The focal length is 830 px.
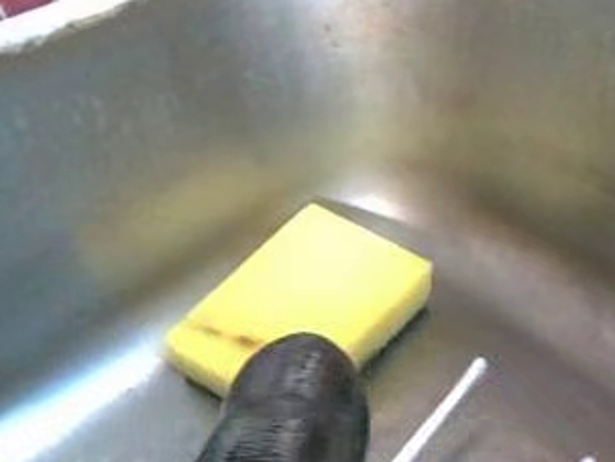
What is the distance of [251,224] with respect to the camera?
0.35 meters

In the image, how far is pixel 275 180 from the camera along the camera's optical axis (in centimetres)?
35.3

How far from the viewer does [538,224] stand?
1.062ft

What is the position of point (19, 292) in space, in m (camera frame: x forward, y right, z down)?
(0.301, -0.098, 0.022)

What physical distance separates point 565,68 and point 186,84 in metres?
0.14

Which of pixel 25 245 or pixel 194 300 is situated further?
pixel 194 300

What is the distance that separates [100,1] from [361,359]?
15.3 centimetres

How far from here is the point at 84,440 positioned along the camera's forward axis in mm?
320

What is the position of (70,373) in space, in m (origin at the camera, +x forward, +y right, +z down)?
(0.323, -0.089, 0.055)

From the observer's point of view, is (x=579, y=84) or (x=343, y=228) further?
(x=343, y=228)

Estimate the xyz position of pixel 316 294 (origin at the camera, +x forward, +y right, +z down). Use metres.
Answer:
(0.335, 0.004, 0.026)

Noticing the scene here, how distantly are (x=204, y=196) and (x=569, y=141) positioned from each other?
0.14 m

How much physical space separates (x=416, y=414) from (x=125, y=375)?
11.5cm

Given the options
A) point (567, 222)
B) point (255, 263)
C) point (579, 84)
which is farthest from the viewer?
point (255, 263)

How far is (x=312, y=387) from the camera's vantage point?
0.09 metres

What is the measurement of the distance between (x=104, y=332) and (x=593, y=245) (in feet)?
0.63

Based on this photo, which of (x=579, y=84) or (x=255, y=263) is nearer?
(x=579, y=84)

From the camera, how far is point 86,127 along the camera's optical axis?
0.29 m

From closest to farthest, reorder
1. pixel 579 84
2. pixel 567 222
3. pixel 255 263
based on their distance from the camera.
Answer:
pixel 579 84
pixel 567 222
pixel 255 263

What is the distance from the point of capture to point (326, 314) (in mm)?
327

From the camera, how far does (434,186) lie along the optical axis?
1.156 feet

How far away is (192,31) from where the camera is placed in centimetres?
30.2

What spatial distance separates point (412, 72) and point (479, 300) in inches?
3.81
